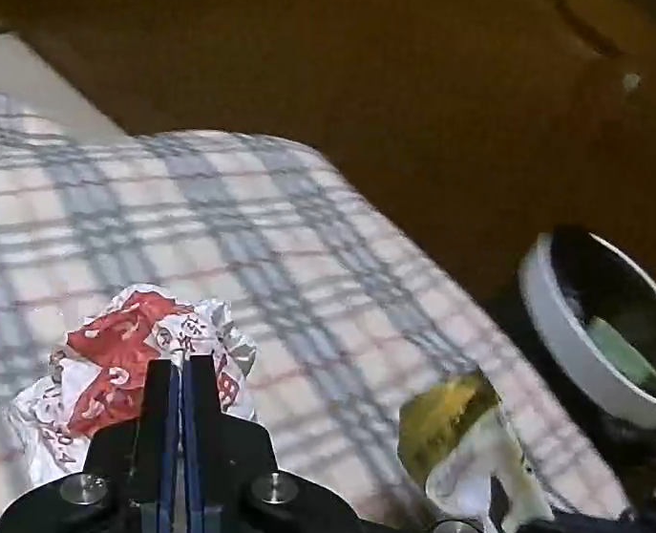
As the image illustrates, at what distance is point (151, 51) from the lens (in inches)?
42.06

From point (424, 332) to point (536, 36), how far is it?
0.498 meters

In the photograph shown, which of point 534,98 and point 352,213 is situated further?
point 534,98

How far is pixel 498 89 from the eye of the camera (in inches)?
29.07

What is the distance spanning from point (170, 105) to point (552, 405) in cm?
95.7

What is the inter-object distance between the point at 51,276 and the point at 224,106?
79.6 centimetres

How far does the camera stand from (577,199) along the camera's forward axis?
730 mm

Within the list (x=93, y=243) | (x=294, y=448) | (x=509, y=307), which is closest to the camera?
(x=294, y=448)

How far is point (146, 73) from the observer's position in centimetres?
110.0

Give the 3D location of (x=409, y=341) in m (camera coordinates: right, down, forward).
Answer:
(0.050, 0.045, 0.358)

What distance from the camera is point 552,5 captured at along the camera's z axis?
2.147 feet

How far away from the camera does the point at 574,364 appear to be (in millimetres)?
412

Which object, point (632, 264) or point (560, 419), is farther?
point (632, 264)

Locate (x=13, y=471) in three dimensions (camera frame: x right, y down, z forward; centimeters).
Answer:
(-12.0, 8.5, 20.1)

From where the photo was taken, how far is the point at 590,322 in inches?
22.45

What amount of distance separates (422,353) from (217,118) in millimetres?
801

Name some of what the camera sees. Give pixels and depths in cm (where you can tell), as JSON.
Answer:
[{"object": "white bin", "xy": [607, 329], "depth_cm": 54.6}, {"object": "crumpled red-and-white wrapper", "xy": [139, 376]}]

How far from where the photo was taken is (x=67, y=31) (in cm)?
119.2
